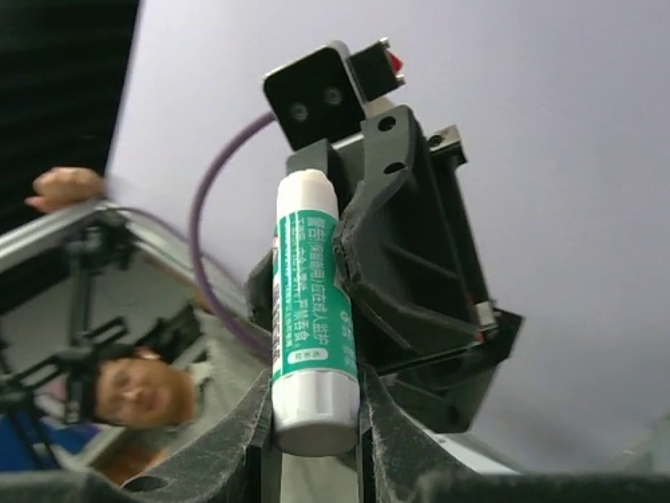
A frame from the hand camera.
Q1. What would you say the width of the glue stick is? [cm] No need to be exact. Digits only.
A1. 2

Q2. Estimate depth: the glue stick. [cm] No need to be exact. Digits only.
A2. 11

